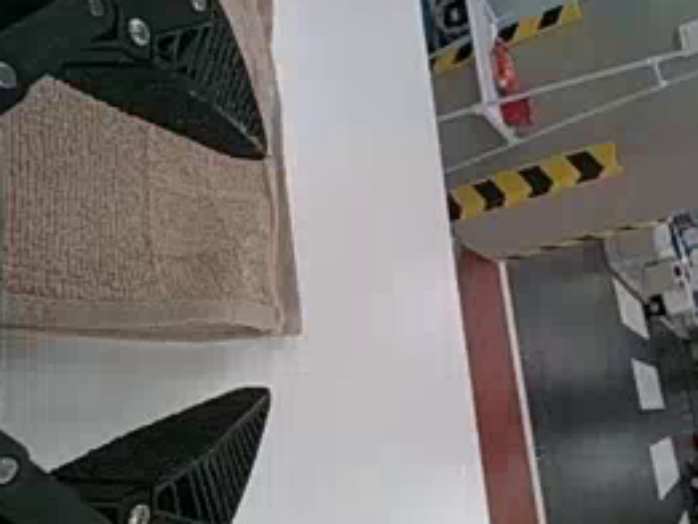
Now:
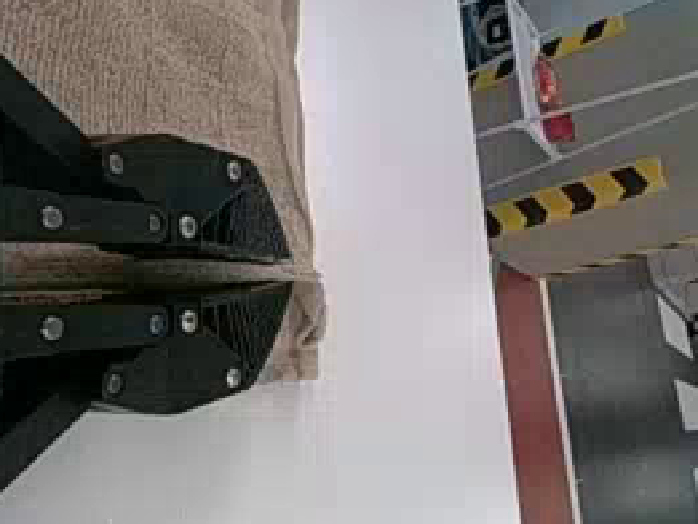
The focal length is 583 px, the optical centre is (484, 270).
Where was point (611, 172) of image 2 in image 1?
[567, 156]
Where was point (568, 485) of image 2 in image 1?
[529, 469]
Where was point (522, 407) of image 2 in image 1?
[483, 387]
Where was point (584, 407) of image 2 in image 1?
[543, 388]
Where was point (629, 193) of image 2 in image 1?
[585, 177]
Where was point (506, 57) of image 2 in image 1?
[465, 41]
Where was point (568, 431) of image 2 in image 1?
[528, 410]
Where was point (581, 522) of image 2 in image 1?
[541, 497]
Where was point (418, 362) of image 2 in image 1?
[387, 325]
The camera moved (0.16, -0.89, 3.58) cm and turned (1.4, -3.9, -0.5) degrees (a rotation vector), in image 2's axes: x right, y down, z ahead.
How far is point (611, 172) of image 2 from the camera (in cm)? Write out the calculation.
Match in image 1: (567, 156)
Lens distortion: small
Corrected for the turn = (567, 156) rotated by (-1.4, 3.9, 0.5) degrees = (608, 170)
Shift in x = 608 − 611 = -3 px, too small to triangulate
Depth by eye ≈ 205.8 cm
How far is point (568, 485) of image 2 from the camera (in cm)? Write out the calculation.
Match in image 1: (529, 469)
Lens distortion: small
Corrected for the turn = (529, 469) rotated by (-1.4, 3.9, 0.5) degrees = (568, 487)
Shift in y = 487 − 485 = 2 px, too small to triangulate
Depth by eye ≈ 269.5 cm
